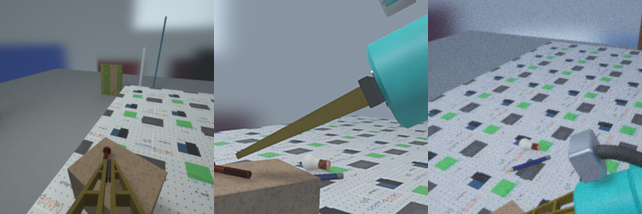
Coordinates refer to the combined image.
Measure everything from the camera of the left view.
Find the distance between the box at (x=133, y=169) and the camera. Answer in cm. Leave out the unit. 14.8
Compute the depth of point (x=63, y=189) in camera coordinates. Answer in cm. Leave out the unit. 19.9
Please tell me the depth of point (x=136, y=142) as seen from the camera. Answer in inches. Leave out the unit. 11.2
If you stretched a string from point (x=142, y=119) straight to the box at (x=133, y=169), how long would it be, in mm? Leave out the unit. 237
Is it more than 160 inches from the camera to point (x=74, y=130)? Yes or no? no
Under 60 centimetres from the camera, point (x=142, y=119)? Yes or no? yes
